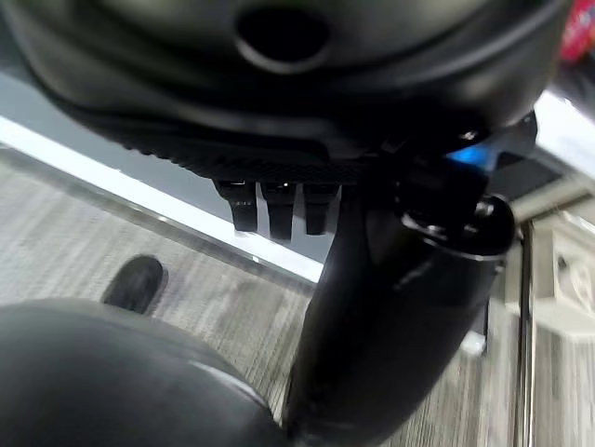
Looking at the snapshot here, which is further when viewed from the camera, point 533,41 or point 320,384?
point 320,384

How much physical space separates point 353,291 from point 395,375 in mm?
26

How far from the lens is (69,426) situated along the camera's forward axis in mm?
98

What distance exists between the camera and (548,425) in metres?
0.735

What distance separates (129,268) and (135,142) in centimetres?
56.4

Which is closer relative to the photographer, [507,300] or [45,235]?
[45,235]

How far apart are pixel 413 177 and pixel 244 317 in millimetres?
595

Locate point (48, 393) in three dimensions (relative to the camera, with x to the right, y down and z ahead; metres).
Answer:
(-0.093, 0.056, 0.101)

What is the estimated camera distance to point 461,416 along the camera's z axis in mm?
685

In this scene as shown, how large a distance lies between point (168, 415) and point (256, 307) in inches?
20.27

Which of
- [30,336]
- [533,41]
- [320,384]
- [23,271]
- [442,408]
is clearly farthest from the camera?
[442,408]

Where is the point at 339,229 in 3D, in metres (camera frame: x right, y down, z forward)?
(0.008, -0.002, 0.074)

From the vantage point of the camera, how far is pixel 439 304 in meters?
0.060

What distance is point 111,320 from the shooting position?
128 millimetres

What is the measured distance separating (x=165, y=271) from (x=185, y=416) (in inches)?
21.23

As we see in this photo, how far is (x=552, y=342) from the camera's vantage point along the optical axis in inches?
32.00

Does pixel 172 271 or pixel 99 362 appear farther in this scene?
pixel 172 271

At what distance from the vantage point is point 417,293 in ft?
0.197

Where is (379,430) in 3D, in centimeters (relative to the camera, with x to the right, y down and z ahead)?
(2.1, 5.9, 8.7)

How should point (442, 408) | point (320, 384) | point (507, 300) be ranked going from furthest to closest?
point (507, 300), point (442, 408), point (320, 384)

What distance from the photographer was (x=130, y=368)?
0.379 ft

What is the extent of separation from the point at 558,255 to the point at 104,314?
99.6 cm

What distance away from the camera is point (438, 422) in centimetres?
66.6
